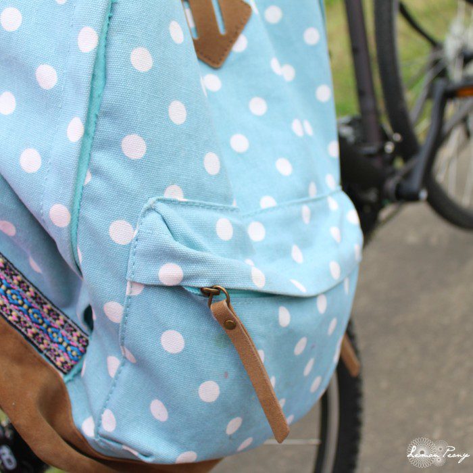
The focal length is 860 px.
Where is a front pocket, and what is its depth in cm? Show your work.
Location: (246, 246)
Edge pixels: (131, 250), (360, 244)
Apparent span = √((360 − 131)² + (250 − 244)²) = 229 px
Actual span ≈ 15.0 cm
Depth = focal length × actual span / apparent span = 860 × 15.0 / 229 = 56.3 cm
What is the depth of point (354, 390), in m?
0.786
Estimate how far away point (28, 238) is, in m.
0.544
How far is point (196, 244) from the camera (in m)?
0.537
